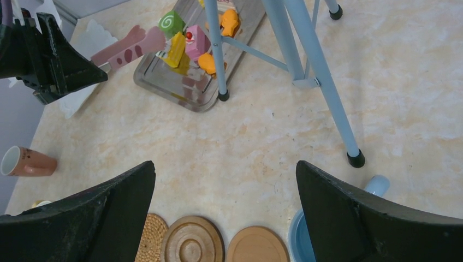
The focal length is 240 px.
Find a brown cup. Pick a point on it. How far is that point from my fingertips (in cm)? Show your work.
Where the fingertips would meet: at (225, 165), depth: about 14.9 cm
Brown cup: at (24, 163), depth: about 53.3 cm
Forward = object depth - fingertip depth = 53.3 - 14.9 = 38.4 cm
Right of the fingertips: about -47.0 cm
Down from the fingertips: about 5.0 cm
Straight-line distance = sqrt(forward^2 + right^2 + down^2) = sqrt(38.4^2 + (-47.0)^2 + 5.0^2) = 60.9 cm
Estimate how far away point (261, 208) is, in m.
0.352
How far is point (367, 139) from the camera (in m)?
0.321
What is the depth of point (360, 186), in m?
0.307
